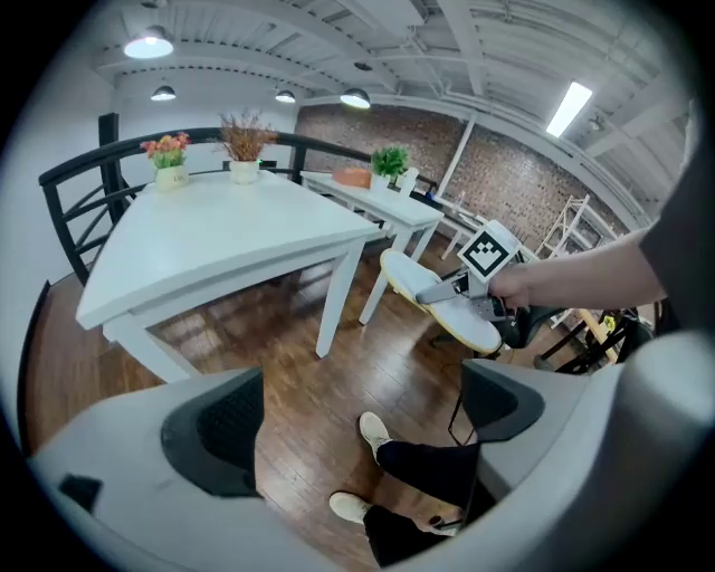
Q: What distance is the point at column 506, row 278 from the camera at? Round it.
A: Roughly 0.21 m from the viewpoint.
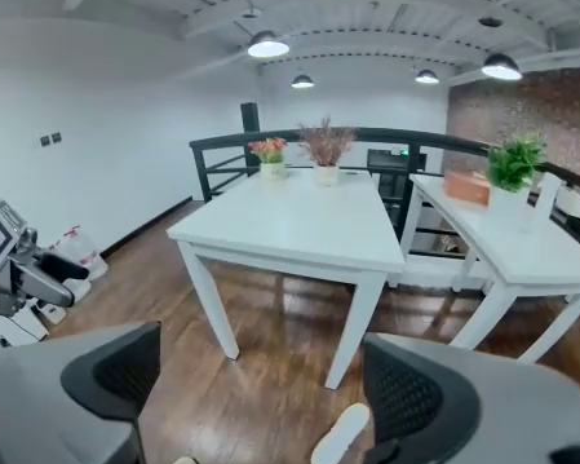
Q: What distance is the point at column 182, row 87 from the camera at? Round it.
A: Roughly 2.34 m from the viewpoint.
